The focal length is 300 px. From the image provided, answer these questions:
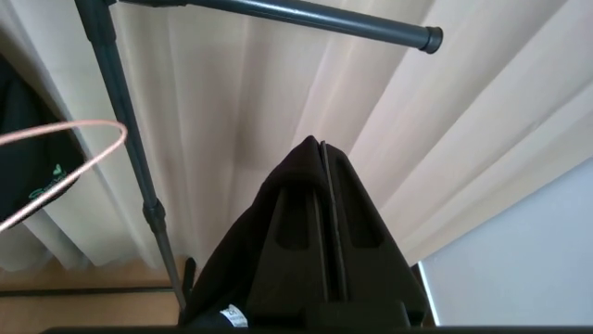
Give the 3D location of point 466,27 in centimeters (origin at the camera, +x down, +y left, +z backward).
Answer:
(-22.2, -27.2, -47.3)

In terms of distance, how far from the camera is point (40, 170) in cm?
59.8

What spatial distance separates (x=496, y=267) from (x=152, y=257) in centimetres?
122.0

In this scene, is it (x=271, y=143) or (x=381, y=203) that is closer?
(x=271, y=143)

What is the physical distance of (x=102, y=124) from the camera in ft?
1.938

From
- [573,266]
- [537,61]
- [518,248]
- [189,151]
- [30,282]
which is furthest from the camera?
[30,282]

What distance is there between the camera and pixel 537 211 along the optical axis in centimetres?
89.1

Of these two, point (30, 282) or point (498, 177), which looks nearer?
point (498, 177)

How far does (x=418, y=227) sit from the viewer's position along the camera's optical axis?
109.0cm

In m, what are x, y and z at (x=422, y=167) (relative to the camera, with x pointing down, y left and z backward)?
(0.000, -0.335, -0.791)

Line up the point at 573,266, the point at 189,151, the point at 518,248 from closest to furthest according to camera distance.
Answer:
the point at 189,151
the point at 573,266
the point at 518,248

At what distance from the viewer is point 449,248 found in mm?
1217

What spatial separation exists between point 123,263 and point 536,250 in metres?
1.462

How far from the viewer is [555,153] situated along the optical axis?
73.7 cm

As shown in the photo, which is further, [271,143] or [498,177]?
[498,177]

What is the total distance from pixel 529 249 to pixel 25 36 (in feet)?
4.197

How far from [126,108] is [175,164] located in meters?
0.419

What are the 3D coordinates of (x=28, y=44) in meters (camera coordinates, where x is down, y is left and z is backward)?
(-0.181, 0.391, -0.437)

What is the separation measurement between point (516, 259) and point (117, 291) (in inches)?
55.55

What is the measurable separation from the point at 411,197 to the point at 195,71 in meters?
0.708

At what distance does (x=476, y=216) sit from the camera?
1.024 m

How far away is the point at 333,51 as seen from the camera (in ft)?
1.634

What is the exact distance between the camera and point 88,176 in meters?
0.787
